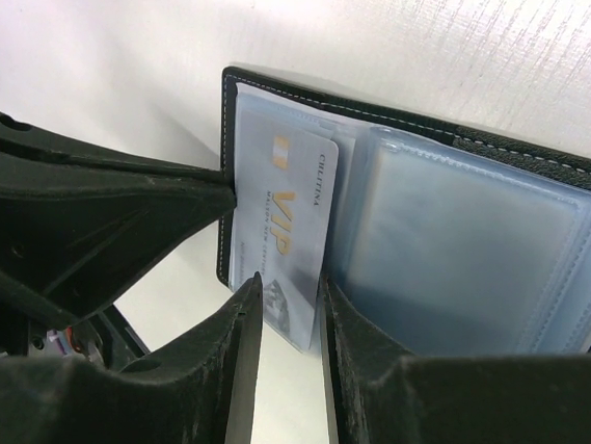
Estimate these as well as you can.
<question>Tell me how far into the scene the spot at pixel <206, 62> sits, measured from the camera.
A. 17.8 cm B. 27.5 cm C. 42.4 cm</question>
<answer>A.</answer>
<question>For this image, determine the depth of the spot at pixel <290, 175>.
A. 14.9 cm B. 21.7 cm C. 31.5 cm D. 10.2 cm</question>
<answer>A.</answer>
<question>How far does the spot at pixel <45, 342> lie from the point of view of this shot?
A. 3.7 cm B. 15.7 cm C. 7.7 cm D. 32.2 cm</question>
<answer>B.</answer>
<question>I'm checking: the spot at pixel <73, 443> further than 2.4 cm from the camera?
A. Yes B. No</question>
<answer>A.</answer>
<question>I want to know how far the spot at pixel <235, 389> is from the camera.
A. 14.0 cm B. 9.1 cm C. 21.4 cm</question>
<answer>B.</answer>
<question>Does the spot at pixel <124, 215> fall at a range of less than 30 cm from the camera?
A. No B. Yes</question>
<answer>B.</answer>
